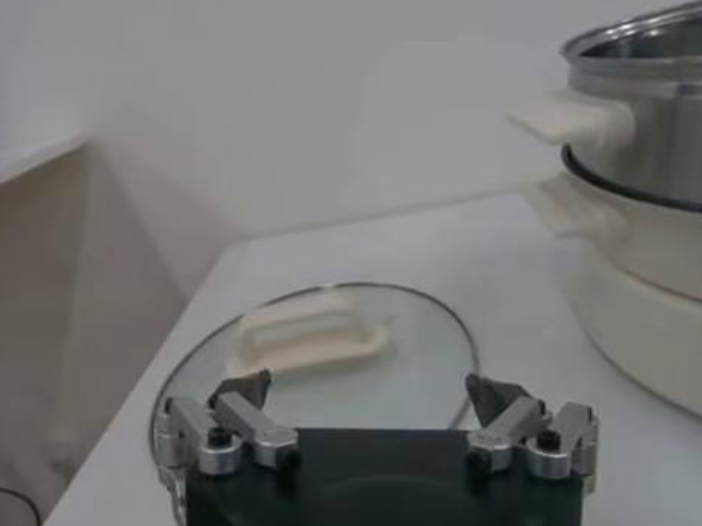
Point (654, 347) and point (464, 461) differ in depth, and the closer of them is point (464, 461).
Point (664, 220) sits 26.5 cm from the camera.
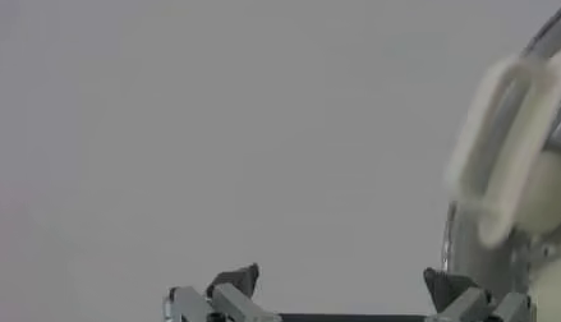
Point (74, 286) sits 69.9 cm from the camera.
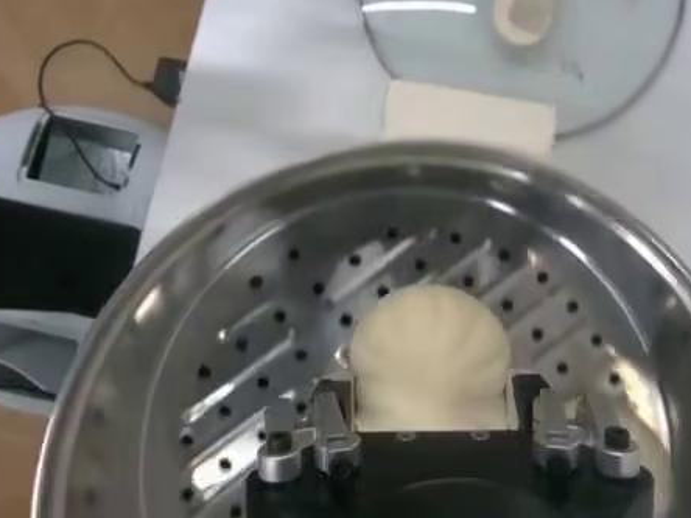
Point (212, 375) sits 28.3 cm from the camera.
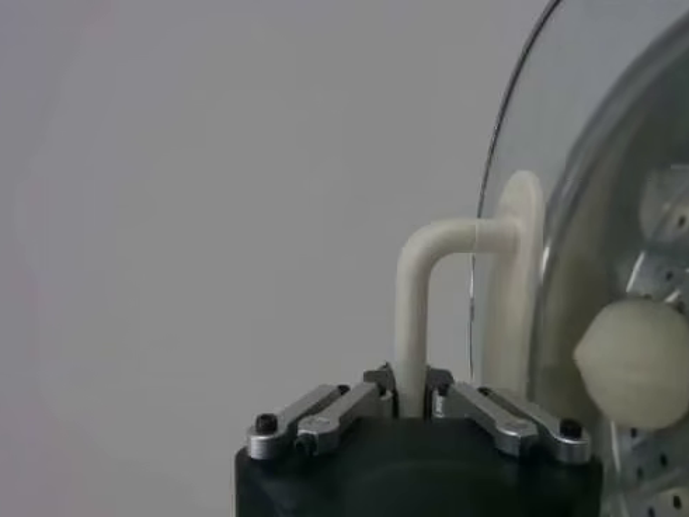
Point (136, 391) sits 56.8 cm from the camera.
